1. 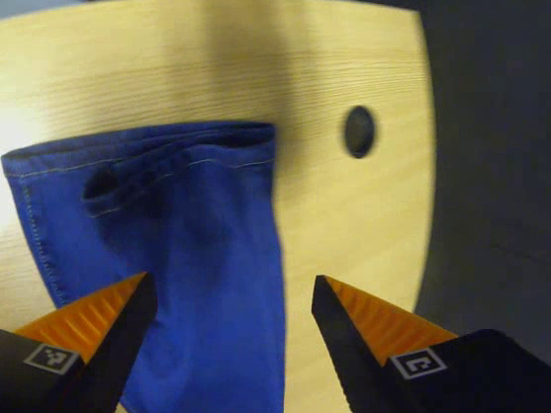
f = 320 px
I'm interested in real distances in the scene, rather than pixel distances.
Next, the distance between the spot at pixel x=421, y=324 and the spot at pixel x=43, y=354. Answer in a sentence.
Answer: I get 5 inches.
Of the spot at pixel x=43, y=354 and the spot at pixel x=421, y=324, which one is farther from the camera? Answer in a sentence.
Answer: I'd go with the spot at pixel x=421, y=324.
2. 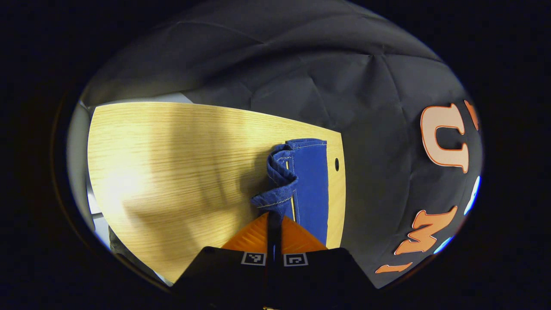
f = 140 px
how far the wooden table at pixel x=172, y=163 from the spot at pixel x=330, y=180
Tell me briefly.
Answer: Roughly 20 inches in a straight line.
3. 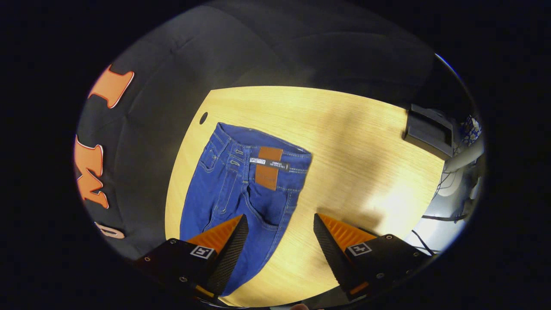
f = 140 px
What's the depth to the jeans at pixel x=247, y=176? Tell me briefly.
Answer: Approximately 8 inches.
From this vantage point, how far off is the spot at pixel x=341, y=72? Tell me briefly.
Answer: About 16 inches from the camera.
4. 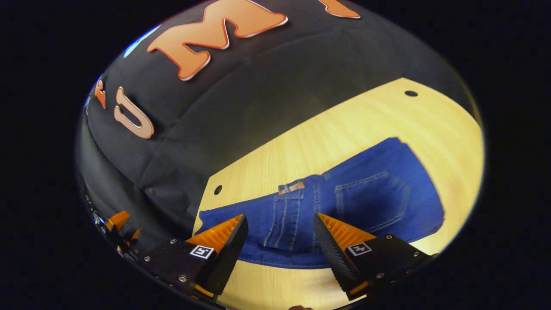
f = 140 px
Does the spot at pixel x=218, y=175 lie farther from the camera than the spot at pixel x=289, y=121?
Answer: yep
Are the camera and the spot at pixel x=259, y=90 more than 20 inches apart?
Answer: nope
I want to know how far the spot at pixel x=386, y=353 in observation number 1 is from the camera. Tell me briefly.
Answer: 4 inches from the camera.
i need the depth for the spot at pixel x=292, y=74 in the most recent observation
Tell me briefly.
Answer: Looks like 12 inches.
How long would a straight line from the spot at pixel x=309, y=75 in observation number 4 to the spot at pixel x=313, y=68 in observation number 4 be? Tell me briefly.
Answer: 1 inch
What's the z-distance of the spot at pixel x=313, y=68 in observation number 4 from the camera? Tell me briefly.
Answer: About 12 inches from the camera.
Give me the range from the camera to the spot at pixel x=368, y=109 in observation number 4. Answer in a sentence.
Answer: Its depth is about 13 inches.
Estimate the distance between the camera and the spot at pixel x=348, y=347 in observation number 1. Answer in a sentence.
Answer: That's 4 inches.
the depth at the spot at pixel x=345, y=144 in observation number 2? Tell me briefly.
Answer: 28 inches, roughly.
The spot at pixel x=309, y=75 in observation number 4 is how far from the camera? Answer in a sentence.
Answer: That's 12 inches.
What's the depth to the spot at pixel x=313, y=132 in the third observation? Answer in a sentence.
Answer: It's roughly 7 inches from the lens.
